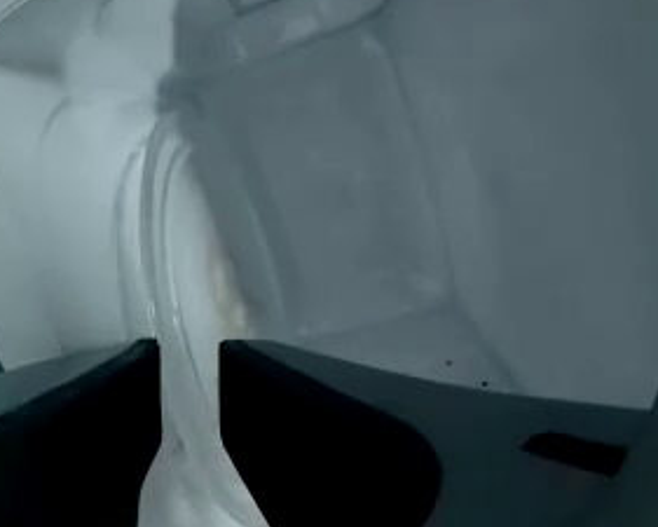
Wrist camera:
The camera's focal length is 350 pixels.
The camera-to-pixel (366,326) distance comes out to 396mm.
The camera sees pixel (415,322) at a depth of 391mm.
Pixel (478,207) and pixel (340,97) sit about 144mm from each other.
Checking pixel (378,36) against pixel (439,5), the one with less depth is pixel (439,5).
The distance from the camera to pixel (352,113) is 307mm.
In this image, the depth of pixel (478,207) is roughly 282mm.
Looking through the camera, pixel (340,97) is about 299mm away.
